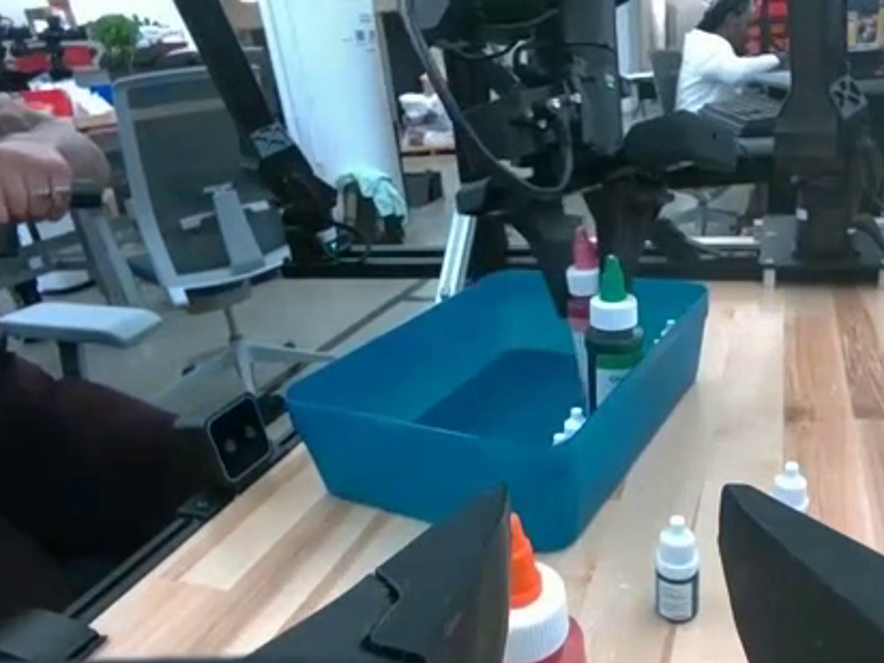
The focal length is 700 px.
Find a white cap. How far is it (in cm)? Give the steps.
Location: (679, 554)
Endpoints: (678, 516), (678, 580)
Span in pixels = 580 - 516 = 64 px
True span ≈ 2.7 cm
Depth = focal length * true span / span in pixels = 700 * 2.7 / 64 = 29.5 cm
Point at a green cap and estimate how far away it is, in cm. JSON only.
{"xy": [612, 277], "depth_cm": 39.9}
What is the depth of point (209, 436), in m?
0.406
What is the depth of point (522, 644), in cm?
18.9
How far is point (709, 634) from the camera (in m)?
0.300
